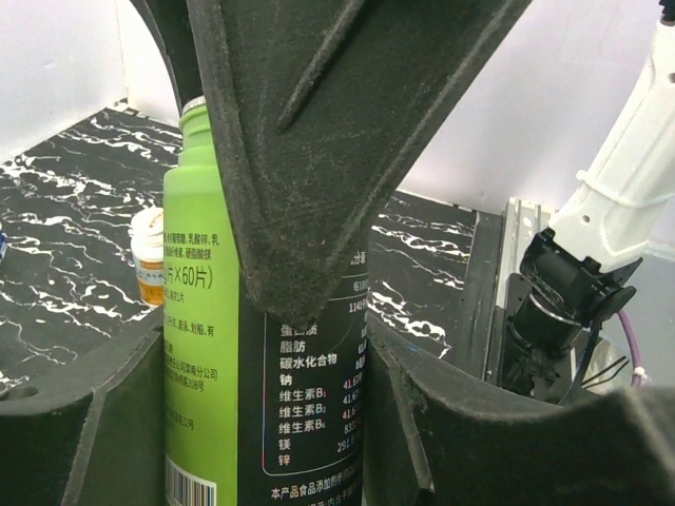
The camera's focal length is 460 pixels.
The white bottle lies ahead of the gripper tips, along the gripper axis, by 224 millimetres.
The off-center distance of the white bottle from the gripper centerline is 123 millimetres to the left.
